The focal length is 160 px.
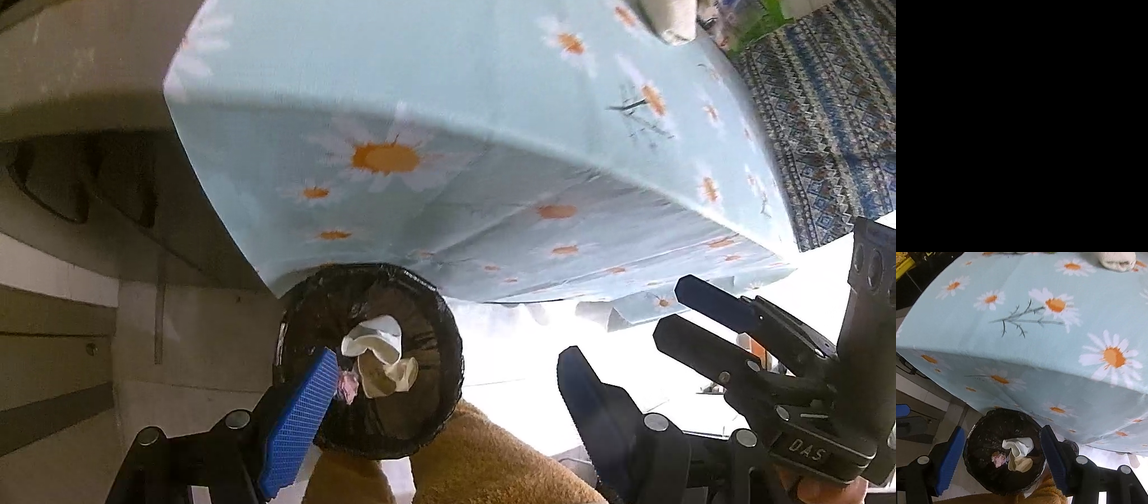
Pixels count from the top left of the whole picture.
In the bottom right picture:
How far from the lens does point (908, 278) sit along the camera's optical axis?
45.8cm

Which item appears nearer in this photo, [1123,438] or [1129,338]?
[1129,338]

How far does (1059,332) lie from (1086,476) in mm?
109

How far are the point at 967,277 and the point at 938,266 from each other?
1.247 ft

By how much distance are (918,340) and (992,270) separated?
15.2 centimetres

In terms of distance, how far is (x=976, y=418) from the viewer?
0.991 metres

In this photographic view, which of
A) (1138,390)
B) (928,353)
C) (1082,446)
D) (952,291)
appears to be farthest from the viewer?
(1082,446)

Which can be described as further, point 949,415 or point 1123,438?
point 949,415

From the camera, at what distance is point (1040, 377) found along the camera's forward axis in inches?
5.58

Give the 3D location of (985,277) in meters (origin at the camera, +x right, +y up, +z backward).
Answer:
(-0.049, 0.149, -0.199)

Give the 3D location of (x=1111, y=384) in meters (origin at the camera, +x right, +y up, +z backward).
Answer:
(0.068, -0.004, -0.108)

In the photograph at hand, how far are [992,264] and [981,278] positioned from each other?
1.90 inches

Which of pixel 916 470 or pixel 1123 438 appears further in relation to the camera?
pixel 1123 438

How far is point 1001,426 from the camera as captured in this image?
1.619 feet

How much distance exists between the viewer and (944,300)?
19.7cm

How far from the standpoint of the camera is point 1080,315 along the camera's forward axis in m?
0.135

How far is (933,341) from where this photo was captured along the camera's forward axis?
16.0 centimetres

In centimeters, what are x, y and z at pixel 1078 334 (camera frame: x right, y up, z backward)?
(4.9, 3.7, -12.7)

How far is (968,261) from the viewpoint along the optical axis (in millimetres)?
252

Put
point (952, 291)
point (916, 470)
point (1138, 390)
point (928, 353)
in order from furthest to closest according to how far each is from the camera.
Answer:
point (952, 291)
point (928, 353)
point (1138, 390)
point (916, 470)

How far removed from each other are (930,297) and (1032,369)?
0.733 ft

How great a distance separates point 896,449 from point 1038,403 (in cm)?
95.7

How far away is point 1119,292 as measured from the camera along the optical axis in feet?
0.467
